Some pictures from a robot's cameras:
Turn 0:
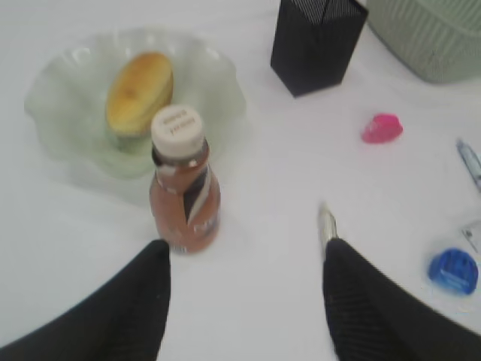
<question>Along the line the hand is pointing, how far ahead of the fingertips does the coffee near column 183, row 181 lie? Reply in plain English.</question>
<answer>Moving straight along its axis, the tool tip reaches the level of the coffee near column 183, row 181 after 0.127 meters.</answer>
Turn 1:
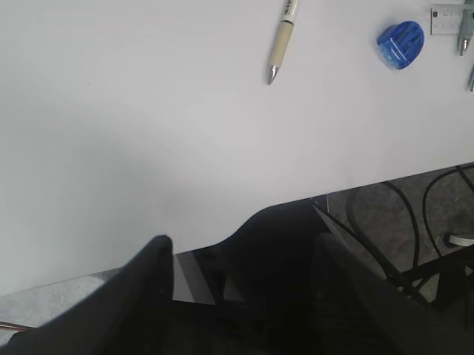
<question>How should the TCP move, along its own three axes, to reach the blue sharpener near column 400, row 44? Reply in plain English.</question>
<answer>Getting the fingertips onto the blue sharpener near column 400, row 44 requires moving 0.147 meters to the right, 0.055 meters up and 0.258 meters forward.</answer>
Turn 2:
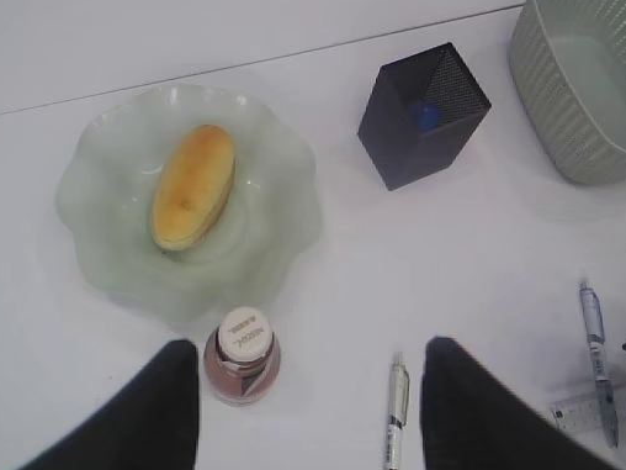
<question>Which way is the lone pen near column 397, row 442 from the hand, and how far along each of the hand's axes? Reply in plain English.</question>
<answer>To touch the lone pen near column 397, row 442, the robot must shift its gripper 0.075 meters to the right, 0.271 meters down and 0.298 meters forward.</answer>
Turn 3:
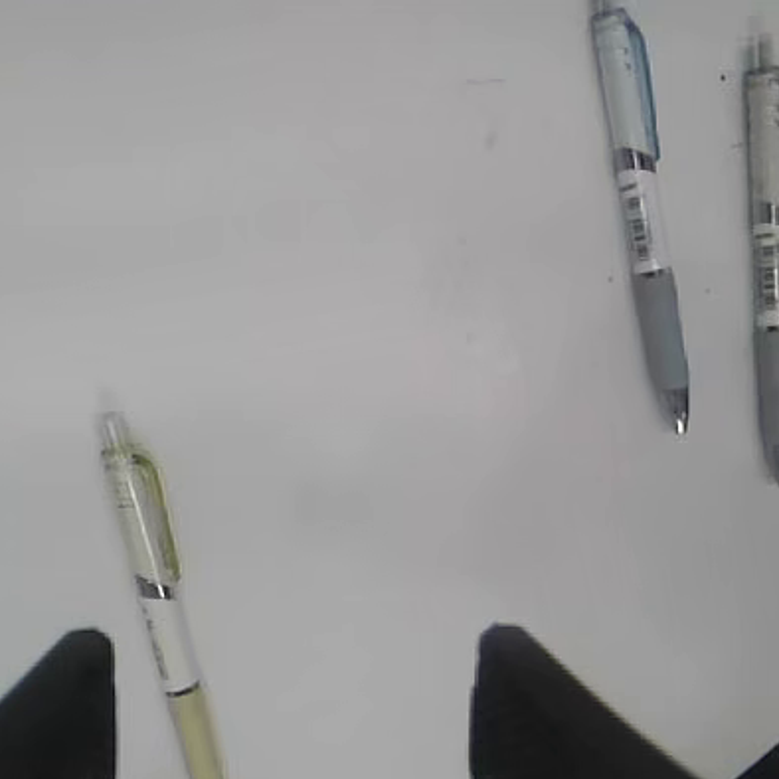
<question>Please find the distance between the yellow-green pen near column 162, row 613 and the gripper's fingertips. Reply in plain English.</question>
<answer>Straight-line range from the fingertips to the yellow-green pen near column 162, row 613: 0.204 meters.</answer>
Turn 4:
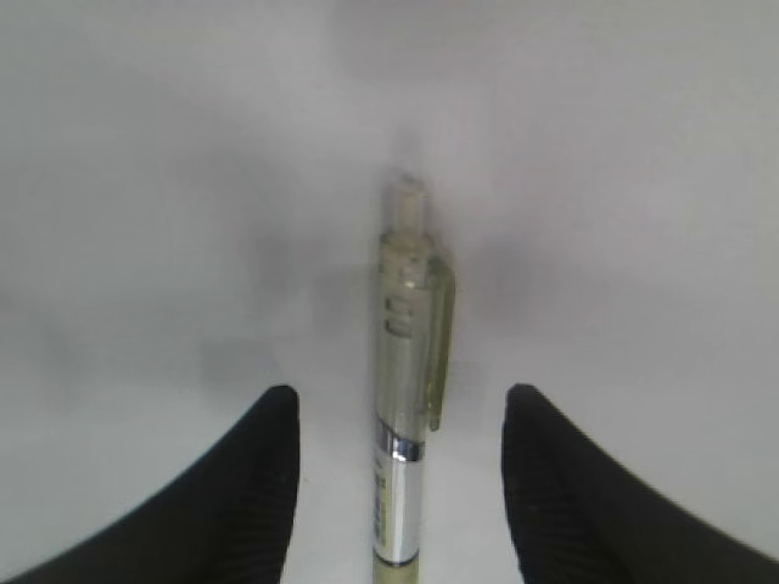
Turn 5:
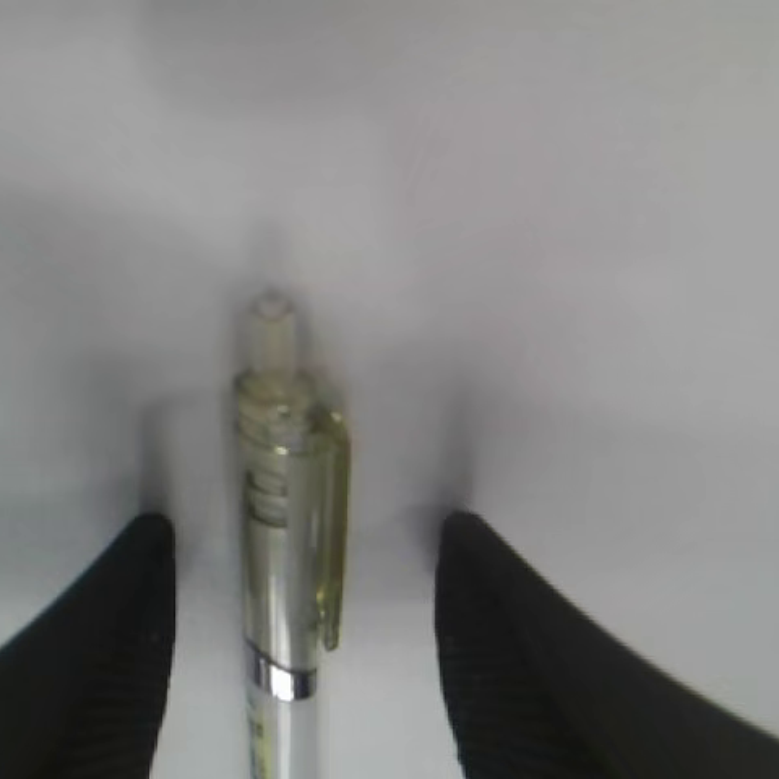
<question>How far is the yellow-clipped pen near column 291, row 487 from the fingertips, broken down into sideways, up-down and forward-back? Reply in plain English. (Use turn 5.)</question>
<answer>Relative to the gripper's fingertips, the yellow-clipped pen near column 291, row 487 is positioned 0.002 meters to the left, 0.019 meters up and 0.008 meters back.</answer>
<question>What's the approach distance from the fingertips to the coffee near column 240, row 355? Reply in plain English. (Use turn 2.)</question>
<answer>Counting only the direction the gripper points, the coffee near column 240, row 355 is ahead of the jaw tips by 0.205 meters.</answer>
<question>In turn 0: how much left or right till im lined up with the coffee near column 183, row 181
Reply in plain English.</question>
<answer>I need to move sideways to line up with the coffee near column 183, row 181, and the move is 0.042 meters to the left.</answer>
